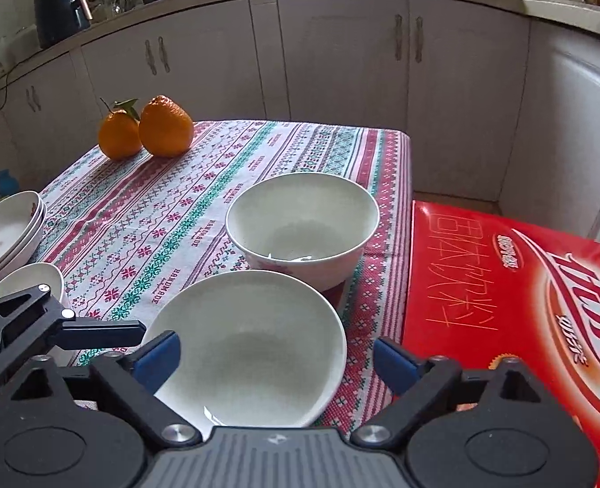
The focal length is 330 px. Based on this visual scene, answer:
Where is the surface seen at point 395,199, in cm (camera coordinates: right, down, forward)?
(10.2, -4.7, 34.0)

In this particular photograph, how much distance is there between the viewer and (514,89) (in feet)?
2.567

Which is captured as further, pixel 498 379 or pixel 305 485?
pixel 498 379

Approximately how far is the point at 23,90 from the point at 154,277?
1727 millimetres

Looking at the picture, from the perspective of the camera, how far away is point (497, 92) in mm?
811

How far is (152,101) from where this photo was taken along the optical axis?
41.1cm

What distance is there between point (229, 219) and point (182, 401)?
0.448 ft

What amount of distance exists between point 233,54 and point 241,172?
0.766 m

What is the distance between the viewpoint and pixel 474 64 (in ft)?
2.562

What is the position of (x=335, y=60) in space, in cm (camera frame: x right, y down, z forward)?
(11.6, -55.7, 89.6)

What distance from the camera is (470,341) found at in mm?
219

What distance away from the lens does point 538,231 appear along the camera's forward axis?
0.996 feet

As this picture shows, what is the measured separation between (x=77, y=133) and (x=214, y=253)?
1.482 m

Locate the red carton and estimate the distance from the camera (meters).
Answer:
(510, 284), 0.253 meters

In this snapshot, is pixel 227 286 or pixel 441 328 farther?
pixel 441 328

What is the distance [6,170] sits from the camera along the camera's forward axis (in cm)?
122.2

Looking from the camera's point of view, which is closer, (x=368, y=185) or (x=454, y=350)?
(x=454, y=350)

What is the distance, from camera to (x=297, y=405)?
14.3 centimetres

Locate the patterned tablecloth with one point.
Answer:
[182, 204]
